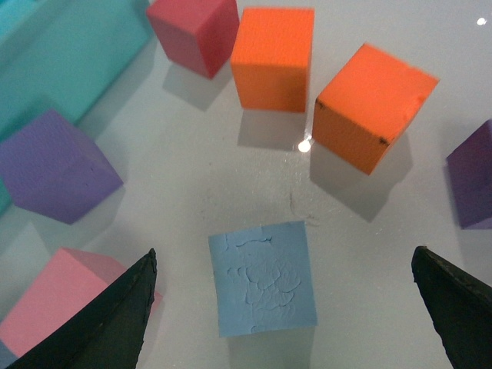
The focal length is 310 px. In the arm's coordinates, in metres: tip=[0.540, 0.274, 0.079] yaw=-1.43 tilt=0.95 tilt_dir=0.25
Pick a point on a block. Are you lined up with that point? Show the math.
Block: pixel (367, 105)
Spot straight below the gripper: (281, 286)
Offset right in the image ≈ 0.064 m
Offset up in the image ≈ 0.118 m
Image right, in the arm's axes = (cos(yaw), sin(yaw)) = (cos(-1.43), sin(-1.43)) = (0.140, -0.990)
Image up, in the arm's axes = (-sin(yaw), cos(yaw)) = (0.990, 0.140)
Move = offset right × image right + offset up × image up = 0.064 × (0.140, -0.990) + 0.118 × (0.990, 0.140) = (0.126, -0.047) m
New position = tip + move = (0.540, 0.274) + (0.126, -0.047) = (0.666, 0.227) m
Distance to move = √(0.126² + (-0.047)²) = 0.134 m
Lined up (within 0.02 m)? 0.134 ≥ 0.02, so no
